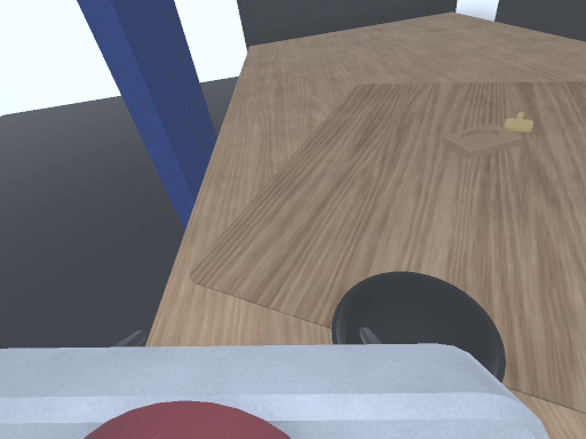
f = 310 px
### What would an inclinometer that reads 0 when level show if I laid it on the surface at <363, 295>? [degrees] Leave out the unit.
76

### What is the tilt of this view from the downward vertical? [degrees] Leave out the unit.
52

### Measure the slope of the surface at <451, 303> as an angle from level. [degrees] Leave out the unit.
76

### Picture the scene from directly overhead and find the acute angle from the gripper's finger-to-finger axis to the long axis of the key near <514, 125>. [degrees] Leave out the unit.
56

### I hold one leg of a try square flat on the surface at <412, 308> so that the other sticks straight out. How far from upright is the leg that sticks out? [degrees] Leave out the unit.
0

